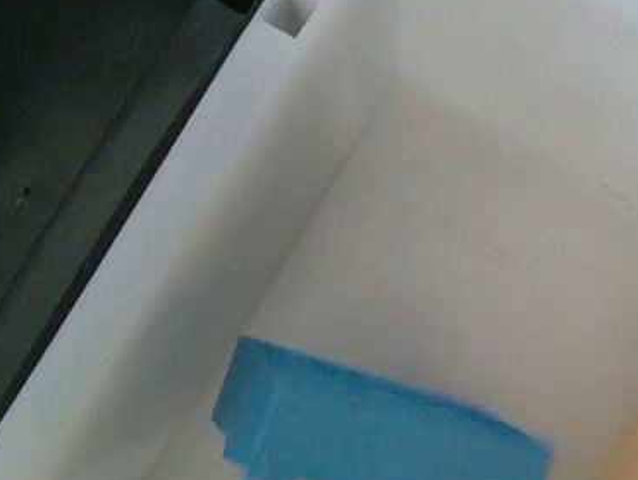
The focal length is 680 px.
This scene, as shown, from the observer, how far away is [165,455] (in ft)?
0.589

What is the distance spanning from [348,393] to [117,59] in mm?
116

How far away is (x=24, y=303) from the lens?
10.7cm

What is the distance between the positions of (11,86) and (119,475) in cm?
11.4

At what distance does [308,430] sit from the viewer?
133 millimetres

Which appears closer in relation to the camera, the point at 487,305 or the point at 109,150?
the point at 109,150

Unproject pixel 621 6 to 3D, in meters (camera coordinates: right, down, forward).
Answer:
(0.046, -0.035, 0.102)

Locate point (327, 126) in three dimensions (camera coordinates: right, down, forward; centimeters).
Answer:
(0.2, -2.3, 14.0)

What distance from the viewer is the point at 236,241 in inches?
4.94

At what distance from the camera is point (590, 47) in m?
0.114

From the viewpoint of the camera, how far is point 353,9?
4.37 inches

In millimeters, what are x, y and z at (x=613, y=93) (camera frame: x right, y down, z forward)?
(54, -27, 124)

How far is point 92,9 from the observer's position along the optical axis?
19.3 centimetres

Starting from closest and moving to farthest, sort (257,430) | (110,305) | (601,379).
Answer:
(110,305), (257,430), (601,379)

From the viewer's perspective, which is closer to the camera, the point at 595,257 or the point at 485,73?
the point at 485,73

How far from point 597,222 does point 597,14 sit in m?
0.077

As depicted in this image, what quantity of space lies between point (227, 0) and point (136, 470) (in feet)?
0.350

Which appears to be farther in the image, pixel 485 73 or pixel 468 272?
pixel 468 272

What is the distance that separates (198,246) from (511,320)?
9.6cm

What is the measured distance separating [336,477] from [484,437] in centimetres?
3.2

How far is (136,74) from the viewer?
0.623ft

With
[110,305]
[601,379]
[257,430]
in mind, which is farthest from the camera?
[601,379]

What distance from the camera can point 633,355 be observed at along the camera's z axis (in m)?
0.166
